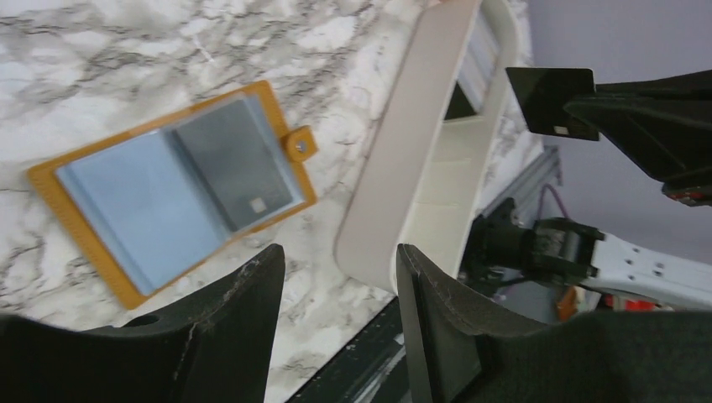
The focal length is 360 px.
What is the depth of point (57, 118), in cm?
20.8
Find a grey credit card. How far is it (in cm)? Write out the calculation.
Pixel: (233, 153)
Endpoints: (212, 109), (264, 221)
Span in the image = √((264 - 212)² + (221 - 109)²) = 123 px
Actual span ≈ 8.9 cm
Distance from the camera = focal length · actual span / span in the image = 360 · 8.9 / 123 = 26.0 cm
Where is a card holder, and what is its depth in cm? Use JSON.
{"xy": [194, 180], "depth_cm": 25.7}
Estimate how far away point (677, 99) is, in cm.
20.2
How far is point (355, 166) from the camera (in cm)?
37.0
